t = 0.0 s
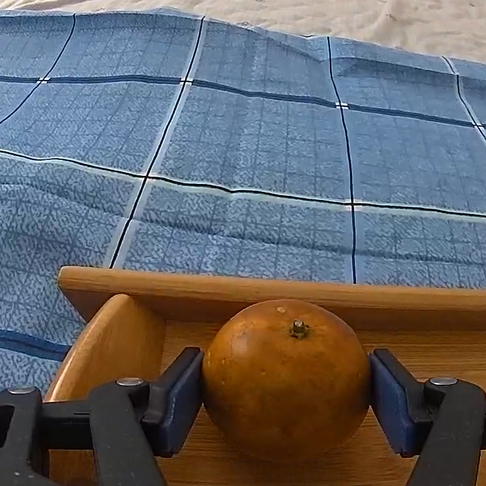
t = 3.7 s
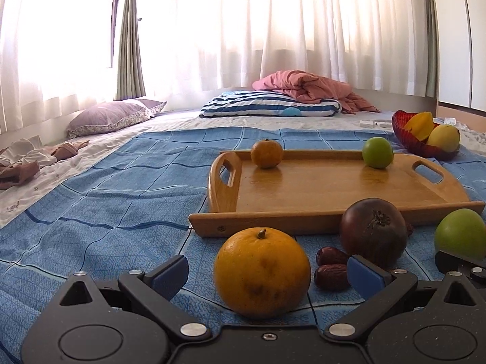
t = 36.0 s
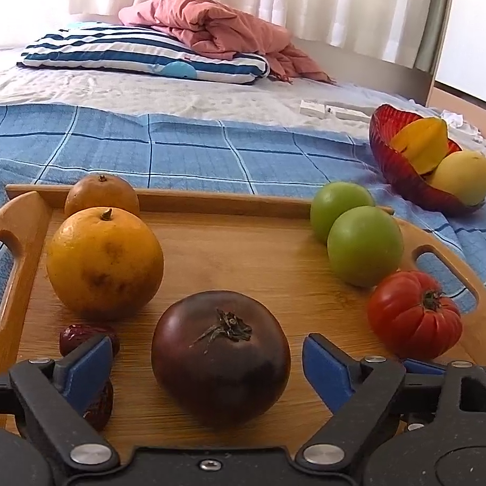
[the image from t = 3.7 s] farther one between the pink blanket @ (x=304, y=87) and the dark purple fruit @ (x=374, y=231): pink blanket
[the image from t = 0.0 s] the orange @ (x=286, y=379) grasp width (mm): 46
